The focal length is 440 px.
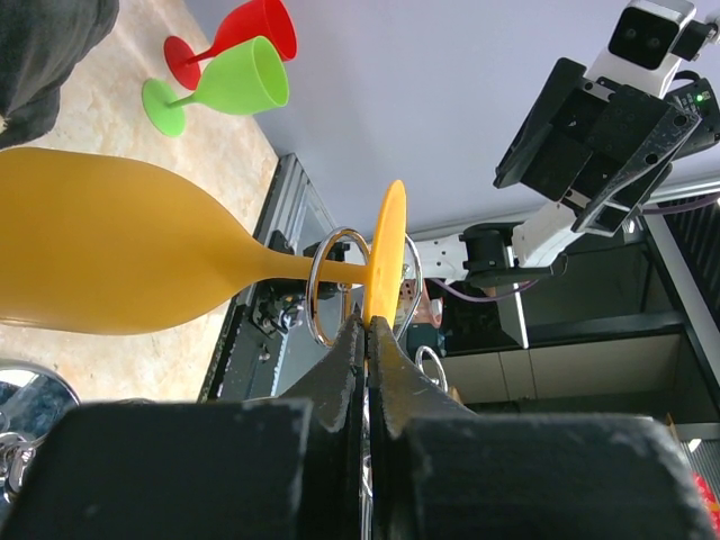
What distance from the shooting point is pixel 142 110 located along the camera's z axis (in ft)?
1.788

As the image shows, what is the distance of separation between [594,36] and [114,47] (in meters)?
0.692

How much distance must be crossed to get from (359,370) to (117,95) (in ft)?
1.816

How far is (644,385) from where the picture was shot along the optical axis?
12.989 ft

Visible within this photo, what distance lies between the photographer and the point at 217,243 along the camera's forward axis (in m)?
0.171

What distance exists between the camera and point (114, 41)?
518 millimetres

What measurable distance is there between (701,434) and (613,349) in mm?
905

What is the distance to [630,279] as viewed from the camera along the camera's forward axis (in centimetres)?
410.9

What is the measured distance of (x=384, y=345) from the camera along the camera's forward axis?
0.370 ft

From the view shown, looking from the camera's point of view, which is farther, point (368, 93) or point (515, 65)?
point (368, 93)

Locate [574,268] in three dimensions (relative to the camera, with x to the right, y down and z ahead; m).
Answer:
(2.036, -0.023, 4.271)

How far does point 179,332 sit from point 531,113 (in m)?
0.464

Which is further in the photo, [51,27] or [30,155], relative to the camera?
[51,27]

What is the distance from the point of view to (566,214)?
551 mm

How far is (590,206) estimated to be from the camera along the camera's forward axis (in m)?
0.321

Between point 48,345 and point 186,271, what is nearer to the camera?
point 186,271

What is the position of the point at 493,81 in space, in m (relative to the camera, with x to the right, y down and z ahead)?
(0.223, -0.330, 0.763)
